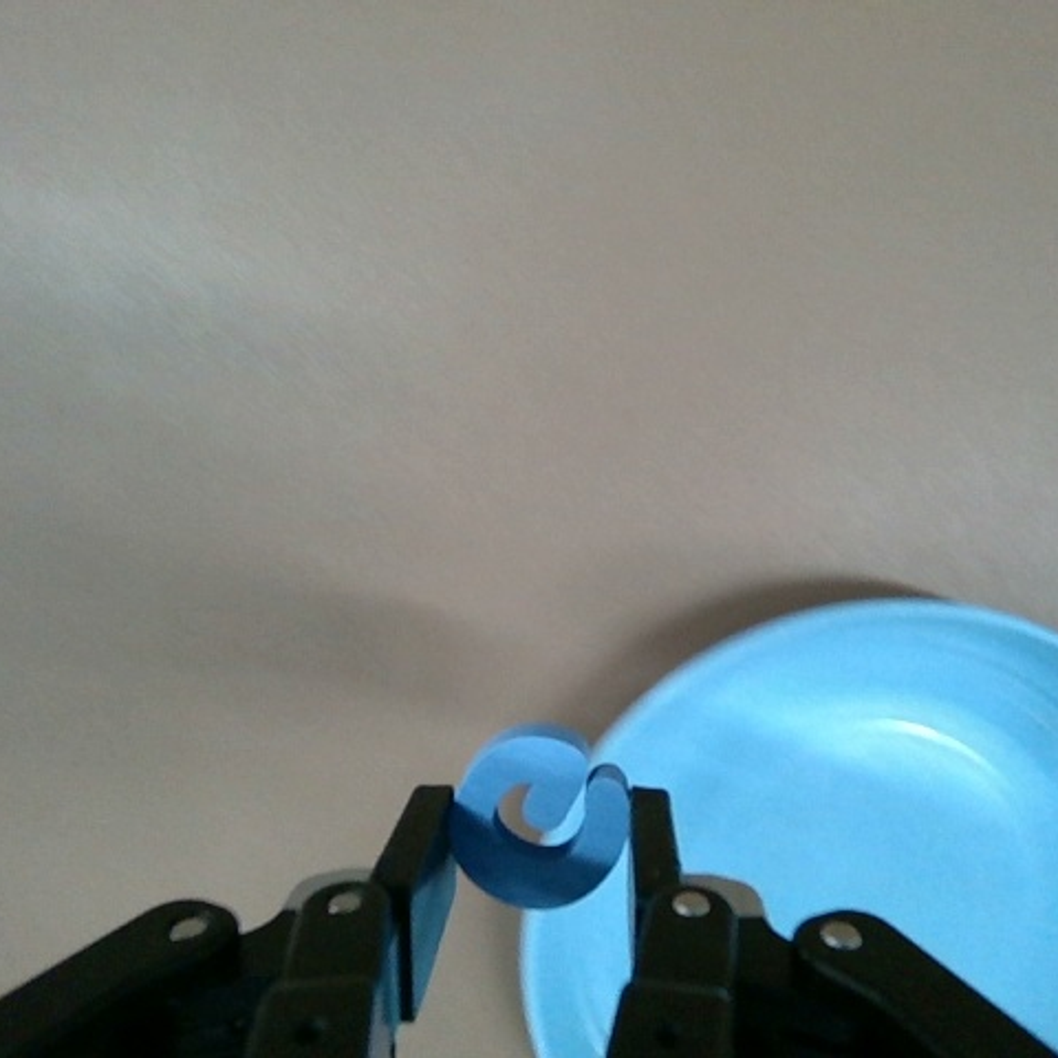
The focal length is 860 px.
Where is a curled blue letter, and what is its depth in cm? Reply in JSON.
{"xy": [545, 759], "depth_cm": 15.1}
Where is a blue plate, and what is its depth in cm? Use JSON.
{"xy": [942, 770], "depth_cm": 24.6}
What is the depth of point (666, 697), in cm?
22.0
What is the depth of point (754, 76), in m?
0.233
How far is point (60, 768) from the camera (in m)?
0.250
